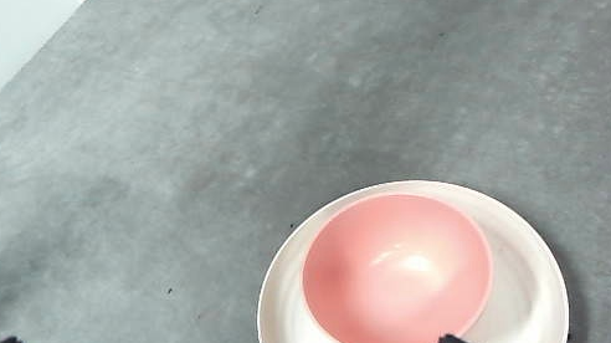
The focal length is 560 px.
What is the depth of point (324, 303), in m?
0.391
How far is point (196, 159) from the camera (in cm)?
58.1
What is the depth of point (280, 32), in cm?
64.4
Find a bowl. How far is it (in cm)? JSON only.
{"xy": [398, 270], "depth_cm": 42.5}
